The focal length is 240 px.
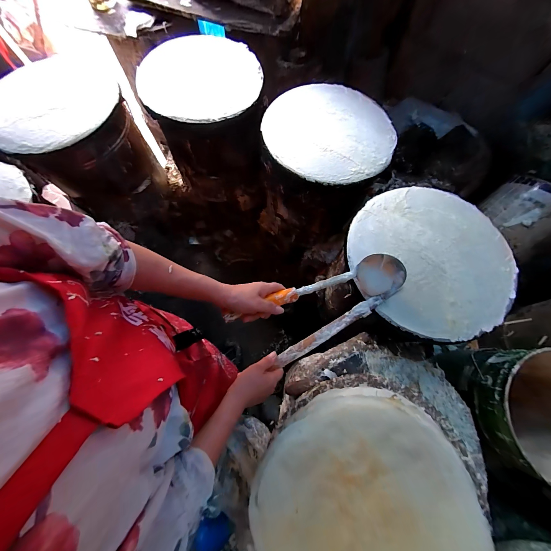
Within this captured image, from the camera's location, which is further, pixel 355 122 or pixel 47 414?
pixel 355 122

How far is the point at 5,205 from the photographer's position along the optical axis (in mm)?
242

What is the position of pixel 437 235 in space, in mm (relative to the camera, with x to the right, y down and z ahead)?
(379, -94, 559)

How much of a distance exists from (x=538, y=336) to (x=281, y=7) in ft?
4.499

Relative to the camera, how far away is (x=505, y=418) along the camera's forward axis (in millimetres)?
516

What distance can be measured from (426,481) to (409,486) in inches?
1.27

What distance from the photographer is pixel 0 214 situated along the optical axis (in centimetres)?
22.5

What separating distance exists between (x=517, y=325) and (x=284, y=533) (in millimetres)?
883

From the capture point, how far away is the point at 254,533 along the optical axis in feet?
1.345

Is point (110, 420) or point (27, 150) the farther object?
point (27, 150)

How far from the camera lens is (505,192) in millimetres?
799

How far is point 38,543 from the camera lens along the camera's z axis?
14.1cm

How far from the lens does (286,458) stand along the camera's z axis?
421mm

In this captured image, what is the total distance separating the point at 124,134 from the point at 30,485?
3.020 feet

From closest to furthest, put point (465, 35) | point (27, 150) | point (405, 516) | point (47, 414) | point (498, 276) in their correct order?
1. point (47, 414)
2. point (405, 516)
3. point (498, 276)
4. point (27, 150)
5. point (465, 35)

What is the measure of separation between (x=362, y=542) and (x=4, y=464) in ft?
1.689

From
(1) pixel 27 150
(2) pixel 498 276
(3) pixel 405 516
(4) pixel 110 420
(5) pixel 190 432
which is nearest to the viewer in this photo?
(4) pixel 110 420

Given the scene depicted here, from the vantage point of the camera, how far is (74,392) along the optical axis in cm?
19.4

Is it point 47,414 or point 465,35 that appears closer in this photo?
point 47,414

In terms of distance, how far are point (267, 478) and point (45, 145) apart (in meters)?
0.981

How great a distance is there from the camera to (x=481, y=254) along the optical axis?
0.547m

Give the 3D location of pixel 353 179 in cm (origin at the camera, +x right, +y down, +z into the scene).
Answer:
(20.6, -25.4, 63.2)

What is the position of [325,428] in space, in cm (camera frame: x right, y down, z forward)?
(9.1, 27.9, 43.5)
